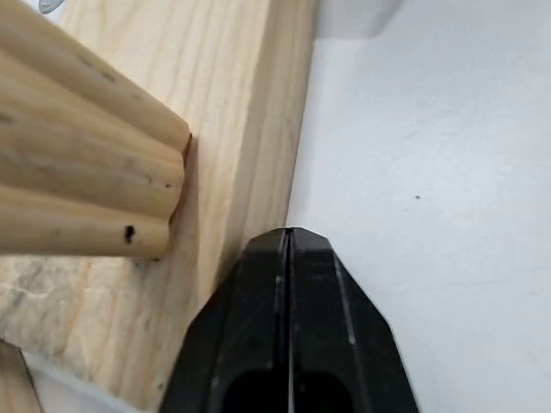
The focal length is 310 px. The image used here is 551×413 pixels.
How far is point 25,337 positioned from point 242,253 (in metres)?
0.082

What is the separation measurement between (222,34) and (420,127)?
7.3 cm

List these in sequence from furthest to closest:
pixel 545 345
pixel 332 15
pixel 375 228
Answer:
pixel 332 15 > pixel 375 228 > pixel 545 345

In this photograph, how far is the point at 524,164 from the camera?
0.081 meters

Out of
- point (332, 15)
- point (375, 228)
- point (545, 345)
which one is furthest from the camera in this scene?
point (332, 15)

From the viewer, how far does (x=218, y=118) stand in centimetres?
9.6

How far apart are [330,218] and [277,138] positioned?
3.2cm

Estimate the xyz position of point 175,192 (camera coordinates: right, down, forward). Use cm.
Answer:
(-2.8, -0.4, 8.7)

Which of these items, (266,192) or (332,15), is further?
(332,15)

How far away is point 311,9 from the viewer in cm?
12.2

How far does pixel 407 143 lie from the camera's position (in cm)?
9.7

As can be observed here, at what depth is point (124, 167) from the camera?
7.5cm

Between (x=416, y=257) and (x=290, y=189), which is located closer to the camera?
(x=416, y=257)

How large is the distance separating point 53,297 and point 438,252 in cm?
11.7

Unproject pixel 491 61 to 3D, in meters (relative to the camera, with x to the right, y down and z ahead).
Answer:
(0.065, -0.044, 0.093)

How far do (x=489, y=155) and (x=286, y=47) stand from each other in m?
0.073

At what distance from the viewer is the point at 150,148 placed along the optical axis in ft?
0.274

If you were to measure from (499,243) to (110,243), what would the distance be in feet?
0.313

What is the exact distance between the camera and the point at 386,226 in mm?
92

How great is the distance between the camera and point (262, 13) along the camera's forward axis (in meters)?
0.104

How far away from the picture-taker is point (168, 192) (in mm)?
85

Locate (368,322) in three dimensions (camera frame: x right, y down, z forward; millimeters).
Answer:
(18, 22, 59)
